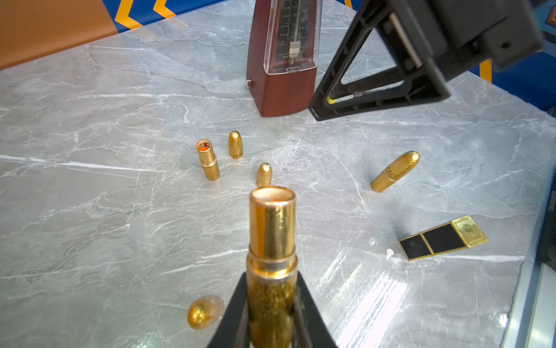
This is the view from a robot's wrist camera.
I want to know how far pixel 117,322 is from the camera. In millimetres, please. Format: JSON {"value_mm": 178}
I want to know how far pixel 467,287 is from the camera. In millimetres, please. Format: JSON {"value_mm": 219}
I want to know how far pixel 323,258 is from the camera. In millimetres, please. Format: JSON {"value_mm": 220}
I want to know how far pixel 349,170 is from the camera. In millimetres, please. Format: JSON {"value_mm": 280}
